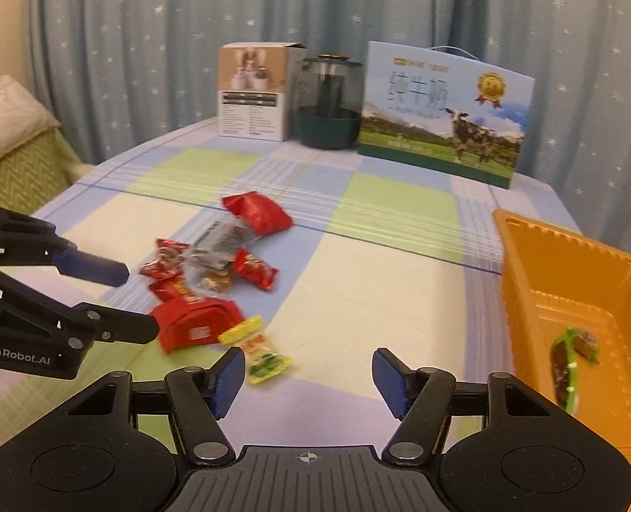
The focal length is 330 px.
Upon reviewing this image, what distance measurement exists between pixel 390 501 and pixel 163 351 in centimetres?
20.4

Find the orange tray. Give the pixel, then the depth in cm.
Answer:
[528,287], 19.1 cm

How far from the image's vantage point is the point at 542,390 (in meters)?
0.127

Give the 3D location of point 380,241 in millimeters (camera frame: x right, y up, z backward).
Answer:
(67, 15, -338)

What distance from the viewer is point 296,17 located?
63.1 cm

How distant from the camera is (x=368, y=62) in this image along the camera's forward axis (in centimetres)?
46.8

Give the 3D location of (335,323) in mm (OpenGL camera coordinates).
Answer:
(15, -50, -246)

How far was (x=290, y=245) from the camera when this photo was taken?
1.064 ft

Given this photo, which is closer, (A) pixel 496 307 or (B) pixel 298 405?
(B) pixel 298 405

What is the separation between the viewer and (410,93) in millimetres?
476

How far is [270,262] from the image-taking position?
0.301m

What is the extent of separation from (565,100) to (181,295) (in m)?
0.789

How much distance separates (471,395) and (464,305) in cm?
20.8

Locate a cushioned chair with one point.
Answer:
[10, 163]

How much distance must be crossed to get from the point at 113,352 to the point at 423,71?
1.771 feet

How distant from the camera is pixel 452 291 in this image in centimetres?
28.3

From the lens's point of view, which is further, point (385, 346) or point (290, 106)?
point (290, 106)

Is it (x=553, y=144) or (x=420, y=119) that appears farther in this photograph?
(x=553, y=144)

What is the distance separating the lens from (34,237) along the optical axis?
15.0 centimetres
